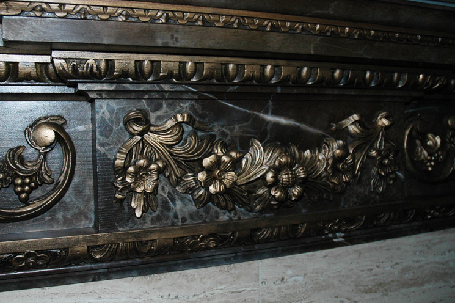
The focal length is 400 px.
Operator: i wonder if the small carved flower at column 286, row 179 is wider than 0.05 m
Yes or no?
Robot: yes
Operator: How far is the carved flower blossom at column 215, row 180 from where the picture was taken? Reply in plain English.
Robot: Looks like 0.574 m.
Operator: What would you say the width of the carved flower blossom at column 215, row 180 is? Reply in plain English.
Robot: roughly 0.098 m
